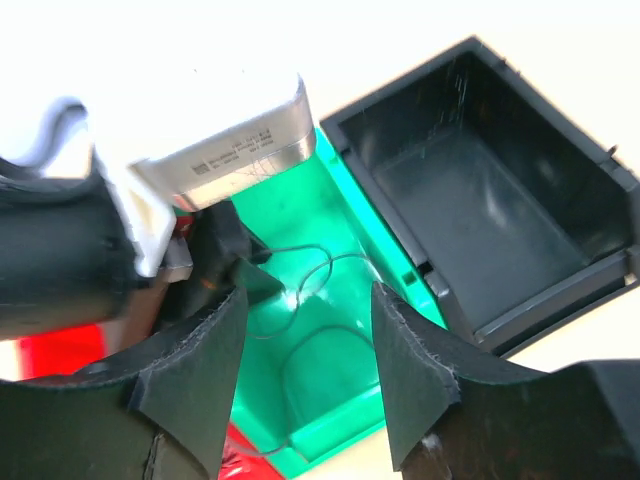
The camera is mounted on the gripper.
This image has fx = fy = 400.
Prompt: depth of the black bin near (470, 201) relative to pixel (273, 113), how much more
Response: 20.1 centimeters.

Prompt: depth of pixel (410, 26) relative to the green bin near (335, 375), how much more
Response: 10.6 centimeters.

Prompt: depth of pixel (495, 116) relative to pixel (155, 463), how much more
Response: 21.1 centimeters.

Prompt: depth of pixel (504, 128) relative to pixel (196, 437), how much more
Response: 18.9 centimeters.

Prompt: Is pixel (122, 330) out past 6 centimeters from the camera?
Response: Yes.

